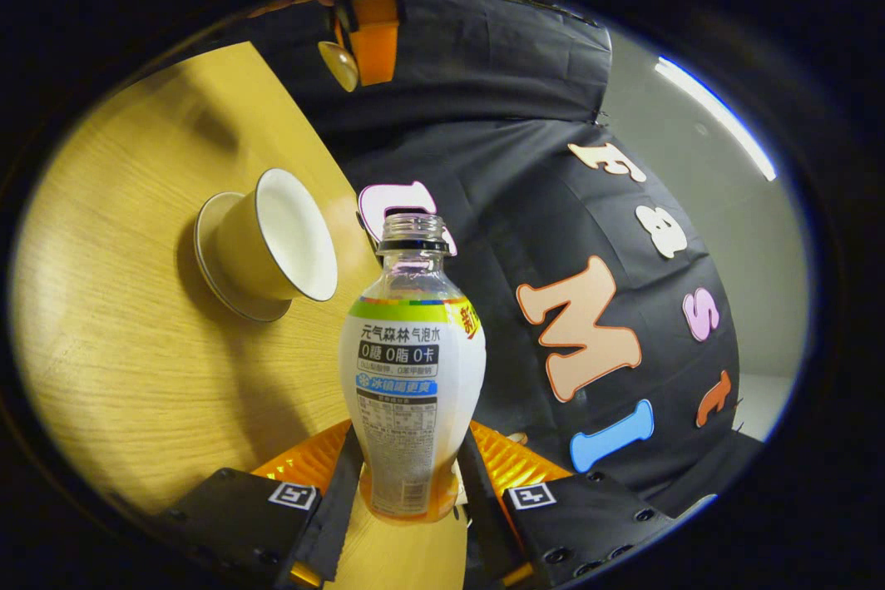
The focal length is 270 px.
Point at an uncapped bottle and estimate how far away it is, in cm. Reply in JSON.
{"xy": [410, 374], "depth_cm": 8.8}
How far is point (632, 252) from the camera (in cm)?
66.8
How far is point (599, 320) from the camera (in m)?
0.646
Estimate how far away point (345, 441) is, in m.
0.111
